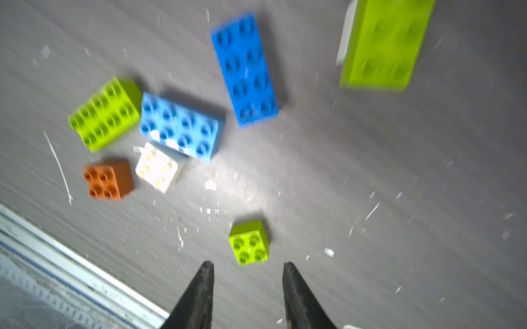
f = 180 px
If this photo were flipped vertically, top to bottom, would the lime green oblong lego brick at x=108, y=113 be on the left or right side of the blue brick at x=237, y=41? left
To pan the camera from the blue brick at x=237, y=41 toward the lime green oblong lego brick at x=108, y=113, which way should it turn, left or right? left
